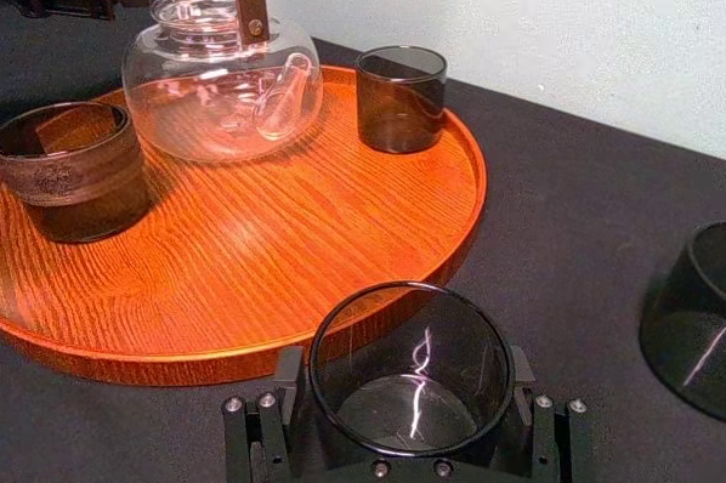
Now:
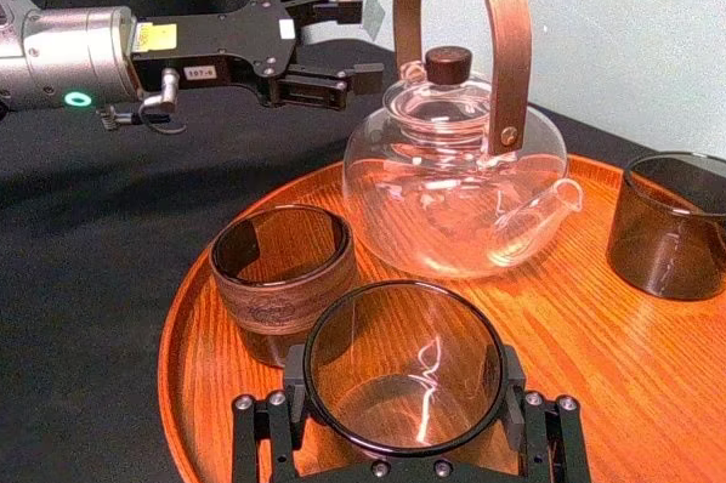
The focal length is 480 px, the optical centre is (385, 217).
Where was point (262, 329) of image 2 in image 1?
[52, 201]
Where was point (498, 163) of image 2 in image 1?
[254, 53]
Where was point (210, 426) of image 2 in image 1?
[14, 290]
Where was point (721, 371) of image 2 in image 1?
[428, 190]
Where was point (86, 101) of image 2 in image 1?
out of view
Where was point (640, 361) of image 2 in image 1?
[376, 192]
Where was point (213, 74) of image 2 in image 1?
out of view
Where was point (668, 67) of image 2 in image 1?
out of view
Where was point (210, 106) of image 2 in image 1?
out of view
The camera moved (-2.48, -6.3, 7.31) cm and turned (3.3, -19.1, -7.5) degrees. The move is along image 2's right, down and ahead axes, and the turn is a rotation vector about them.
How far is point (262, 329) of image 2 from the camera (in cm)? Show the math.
In image 1: (52, 201)
Lens distortion: small
With the camera's turn undone = (52, 201) rotated by (-3.3, 19.1, 7.5) degrees = (253, 202)
Shift in y = 202 − 329 = -127 px
Pixels from centre = 202 − 217 = -15 px
Depth = (focal length × move down − pixels from centre × move ahead) / shift = (480 × (-6.3) − (-15) × 7.31) / (-127) = (-3024 − (-109.65)) / (-127) = -2914.35 / (-127) = 22.9 cm
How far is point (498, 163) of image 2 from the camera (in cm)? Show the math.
In image 1: (254, 53)
Lens distortion: small
With the camera's turn undone = (254, 53) rotated by (-3.3, 19.1, 7.5) degrees = (437, 83)
Shift in y = 83 − 163 = -80 px
Pixels from centre = 83 − 217 = -134 px
Depth = (focal length × move down − pixels from centre × move ahead) / shift = (480 × (-6.3) − (-134) × 7.31) / (-80) = (-3024 − (-979.54)) / (-80) = -2044.46 / (-80) = 25.6 cm
